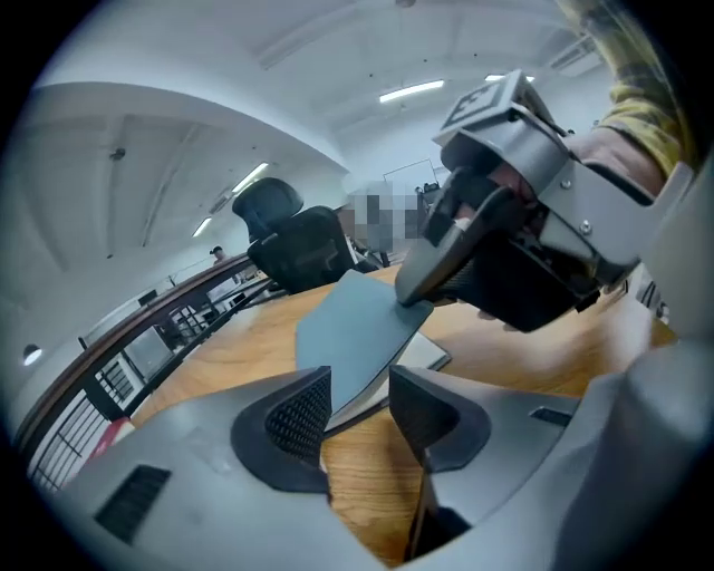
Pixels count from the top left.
Of the spot at (435, 297) and the spot at (218, 204), the one farther from the camera is the spot at (218, 204).
The picture puts the spot at (266, 151) at a depth of 284.7cm.
The estimated depth of the spot at (376, 395) from the camera is 13.0cm.
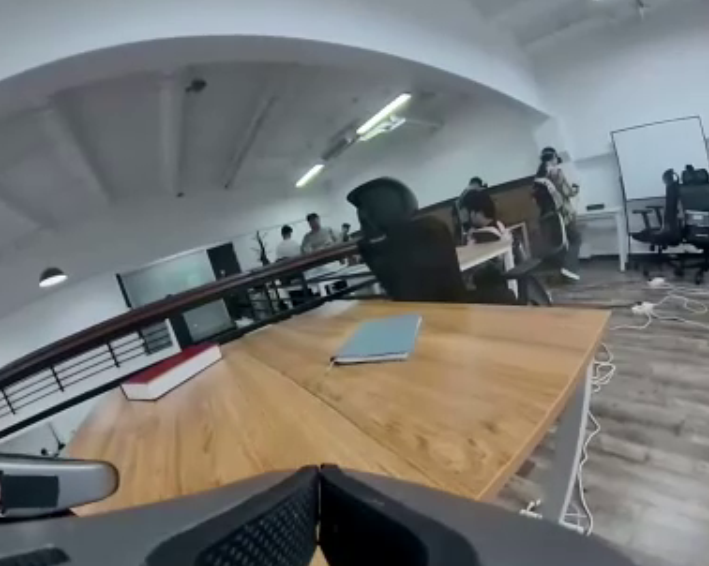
Of the spot at (346, 126) and the spot at (132, 150), the one farther from the camera is the spot at (346, 126).
The picture puts the spot at (449, 396) at a depth of 33.2cm.
The estimated depth of the spot at (175, 158) from the camera is 410.3cm.
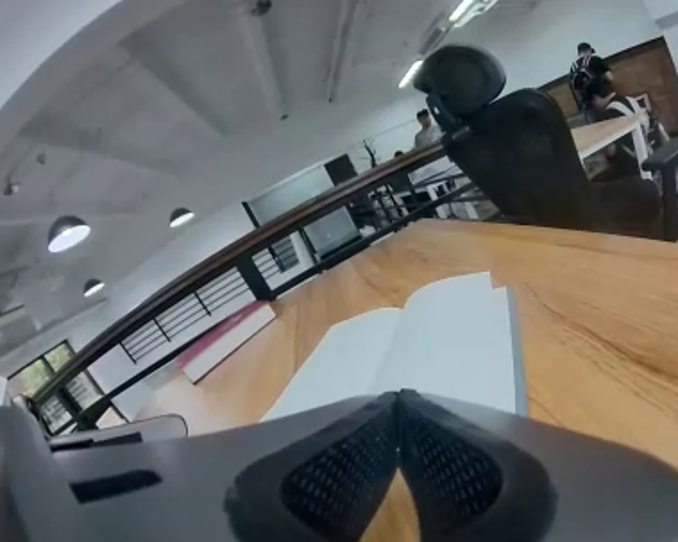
Of the spot at (185, 79) and the spot at (315, 231), the one farther from the camera is the spot at (315, 231).
The picture puts the spot at (315, 43) at a depth of 346.4cm.
The estimated depth of the spot at (347, 42) from the camera is 347.9cm.
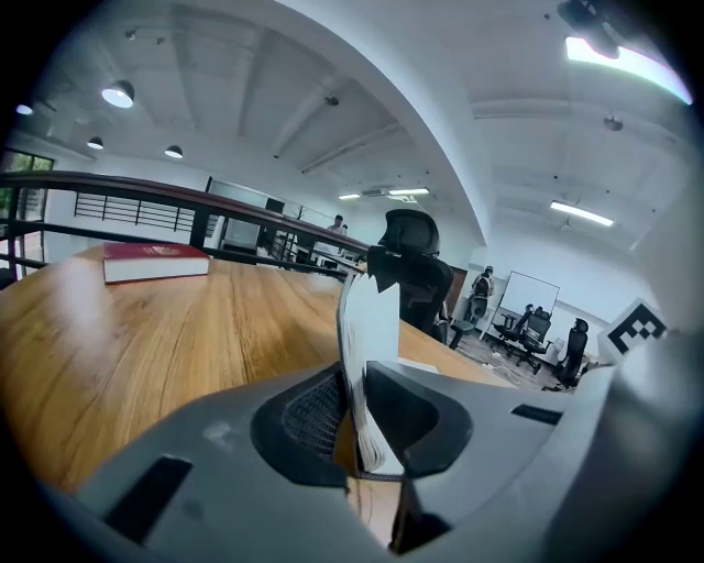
Of the spot at (206, 285) and the spot at (339, 235), the one farther from the camera is the spot at (339, 235).
The picture puts the spot at (454, 161) at a depth of 140.5cm.
The estimated depth of the spot at (406, 307) from the camera is 73.1cm.
